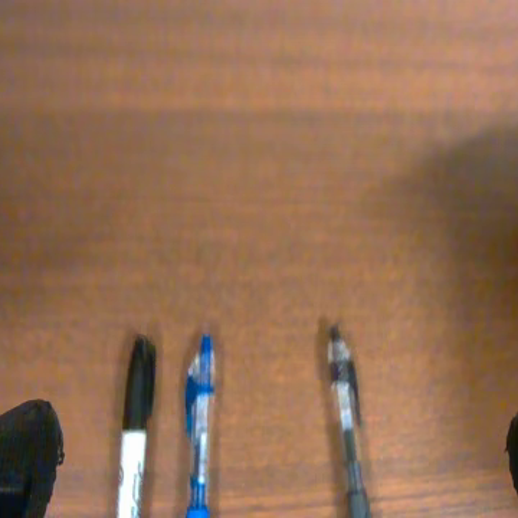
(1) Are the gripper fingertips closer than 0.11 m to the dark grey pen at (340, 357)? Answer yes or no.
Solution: No.
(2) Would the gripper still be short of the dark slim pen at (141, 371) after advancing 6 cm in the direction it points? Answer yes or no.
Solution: Yes.
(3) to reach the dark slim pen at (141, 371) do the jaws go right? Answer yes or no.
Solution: No.
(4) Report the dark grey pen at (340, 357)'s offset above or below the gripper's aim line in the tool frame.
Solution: The TCP, moving up or down in the gripper's own frame to center on the dark grey pen at (340, 357), needs to go 9.2 cm down.
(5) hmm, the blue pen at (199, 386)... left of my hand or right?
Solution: Left.
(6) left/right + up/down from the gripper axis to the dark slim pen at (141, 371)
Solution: It's 8.1 cm to the left and 9.4 cm down in the gripper's frame.
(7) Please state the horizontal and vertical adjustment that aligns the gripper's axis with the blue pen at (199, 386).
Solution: In the end effector's frame, pointing the fingers straight at the blue pen at (199, 386) calls for a shift of 4.9 cm to the left and 10.0 cm down.
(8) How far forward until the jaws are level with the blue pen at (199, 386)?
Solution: 12.6 cm or so.
